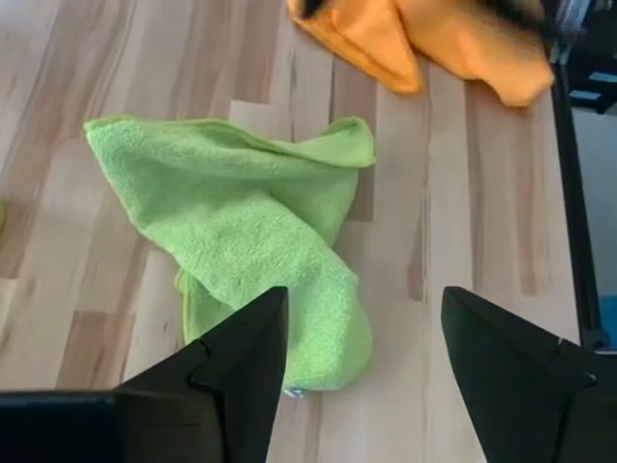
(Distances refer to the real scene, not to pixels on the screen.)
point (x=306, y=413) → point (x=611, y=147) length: 163.5 centimeters.
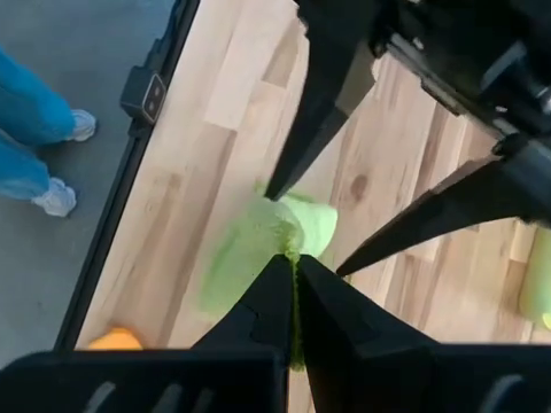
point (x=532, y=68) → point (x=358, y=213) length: 31.4 centimeters.
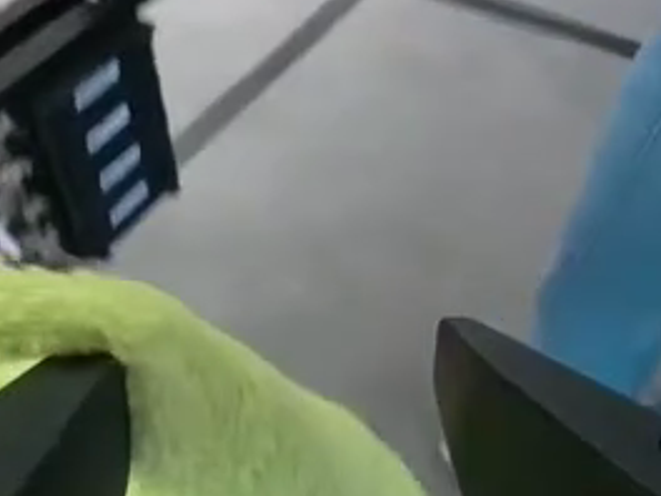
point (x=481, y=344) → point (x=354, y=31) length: 198.5 centimeters.
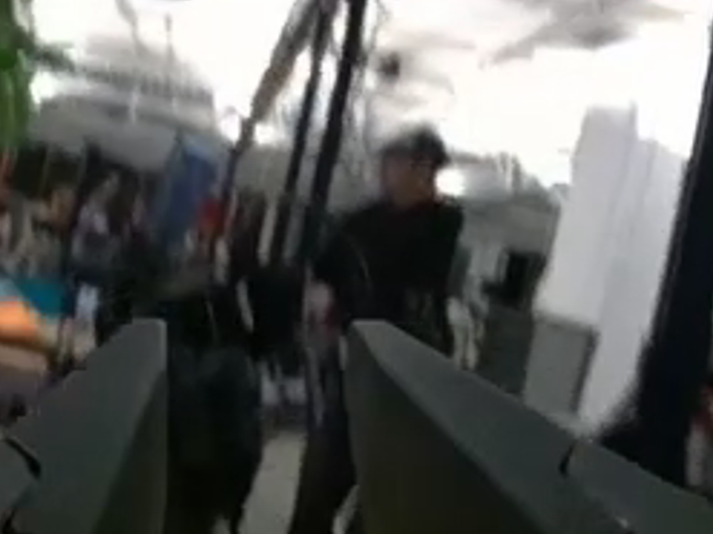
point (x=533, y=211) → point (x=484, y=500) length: 556.4 centimeters.
